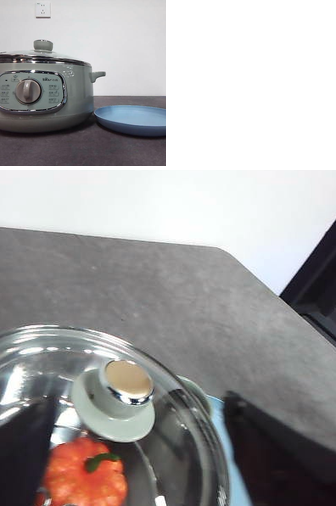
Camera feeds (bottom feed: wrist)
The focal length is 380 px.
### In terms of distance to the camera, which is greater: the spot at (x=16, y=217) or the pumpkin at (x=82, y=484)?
I'd go with the spot at (x=16, y=217).

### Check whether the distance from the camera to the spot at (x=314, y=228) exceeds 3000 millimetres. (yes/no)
No.

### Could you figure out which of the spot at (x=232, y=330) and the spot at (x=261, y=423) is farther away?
The spot at (x=232, y=330) is deeper.

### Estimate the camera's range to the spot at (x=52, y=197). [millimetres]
Somewhere near 765 millimetres.

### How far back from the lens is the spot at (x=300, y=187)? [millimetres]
1258 millimetres.

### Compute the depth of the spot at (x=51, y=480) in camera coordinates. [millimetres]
Depth: 270 millimetres.

